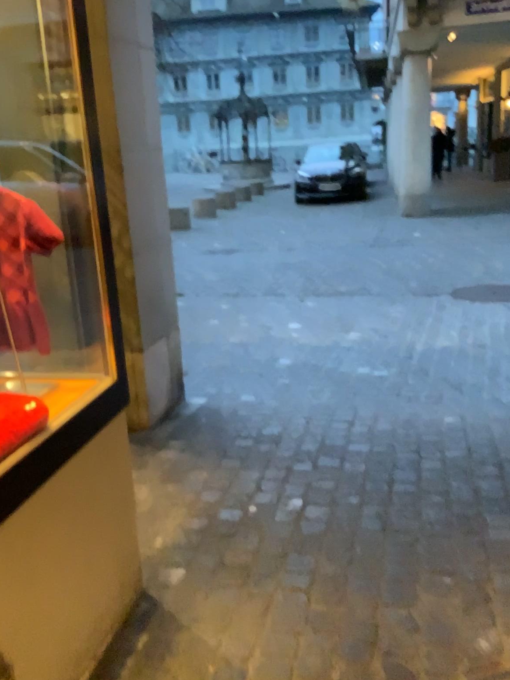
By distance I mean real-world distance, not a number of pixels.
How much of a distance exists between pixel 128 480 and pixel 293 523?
0.68 metres

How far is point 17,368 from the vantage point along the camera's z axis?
6.61 feet

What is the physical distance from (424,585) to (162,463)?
4.26 ft

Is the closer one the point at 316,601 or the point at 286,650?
the point at 286,650

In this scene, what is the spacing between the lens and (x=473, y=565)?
2158 mm

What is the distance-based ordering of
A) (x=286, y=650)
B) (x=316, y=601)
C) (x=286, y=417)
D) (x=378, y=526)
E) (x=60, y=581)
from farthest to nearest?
1. (x=286, y=417)
2. (x=378, y=526)
3. (x=316, y=601)
4. (x=286, y=650)
5. (x=60, y=581)

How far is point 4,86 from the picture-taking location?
3.07 metres

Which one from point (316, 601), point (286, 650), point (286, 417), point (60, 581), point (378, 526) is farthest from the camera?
point (286, 417)

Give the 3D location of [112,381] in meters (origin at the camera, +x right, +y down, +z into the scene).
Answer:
(-0.40, 0.12, 1.97)

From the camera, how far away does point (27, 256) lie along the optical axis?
196 centimetres

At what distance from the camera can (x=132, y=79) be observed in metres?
3.01

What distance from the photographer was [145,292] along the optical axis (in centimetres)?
363

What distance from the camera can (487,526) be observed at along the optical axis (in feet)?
7.79

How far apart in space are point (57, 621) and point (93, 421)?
0.50 metres

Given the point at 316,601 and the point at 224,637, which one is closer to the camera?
the point at 224,637

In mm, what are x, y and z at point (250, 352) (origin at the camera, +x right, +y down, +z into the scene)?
(-29, 79, 4590)

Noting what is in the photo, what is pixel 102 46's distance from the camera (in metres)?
2.90

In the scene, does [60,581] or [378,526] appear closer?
[60,581]

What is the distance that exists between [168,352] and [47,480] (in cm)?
200

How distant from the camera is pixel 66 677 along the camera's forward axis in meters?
1.71

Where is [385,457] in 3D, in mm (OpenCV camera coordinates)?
(546, 492, 2956)

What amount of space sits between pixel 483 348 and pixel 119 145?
2.65 metres

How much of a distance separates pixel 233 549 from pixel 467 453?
3.83 ft
